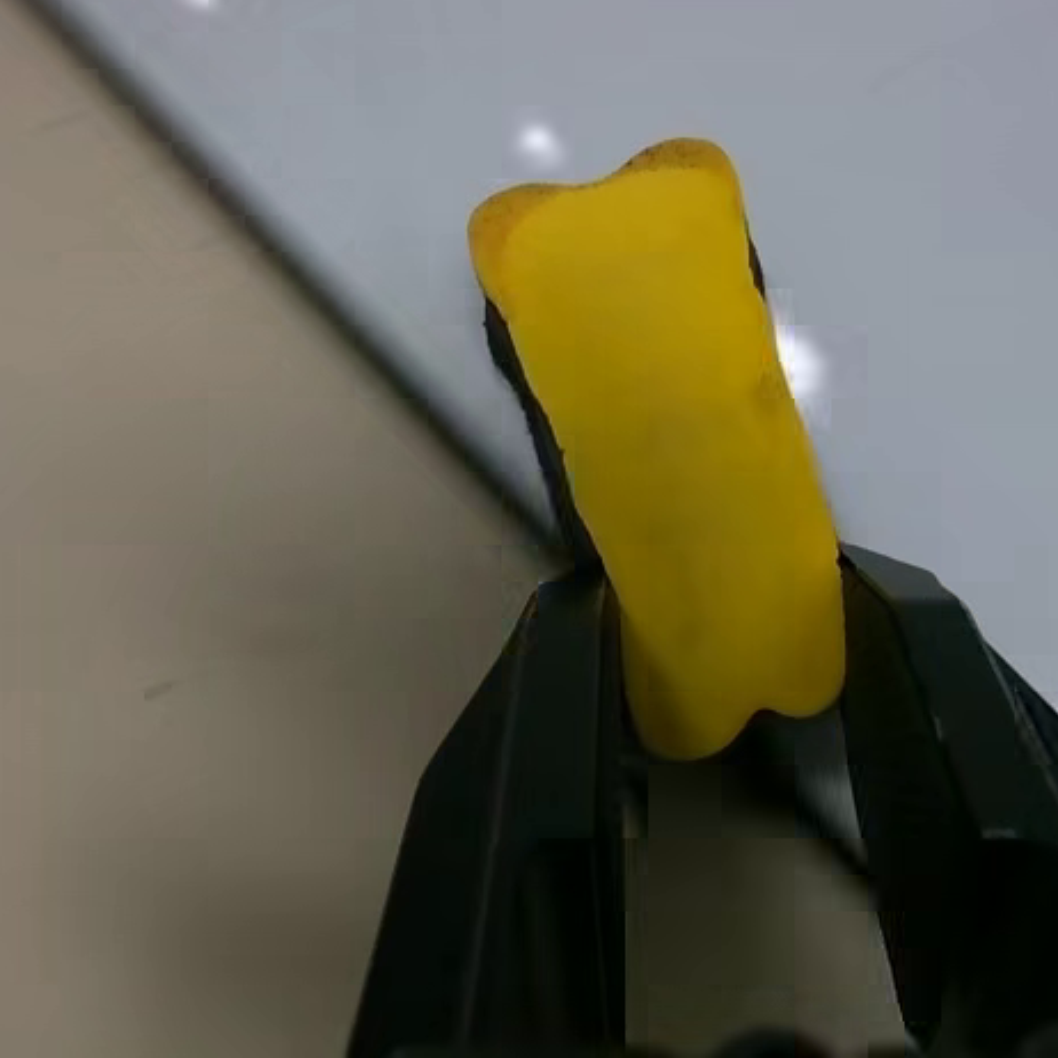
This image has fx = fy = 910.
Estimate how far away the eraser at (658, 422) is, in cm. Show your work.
Actual size ≈ 5.8 cm
Edges: (591, 181), (744, 726)
Size in pixels = √((744 − 591)² + (726 − 181)²) = 566 px
Depth = focal length × actual size ÷ size in pixels = 910 × 5.8 ÷ 566 = 9.3 cm
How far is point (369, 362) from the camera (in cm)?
12.4
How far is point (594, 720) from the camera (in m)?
0.069
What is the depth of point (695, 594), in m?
0.088
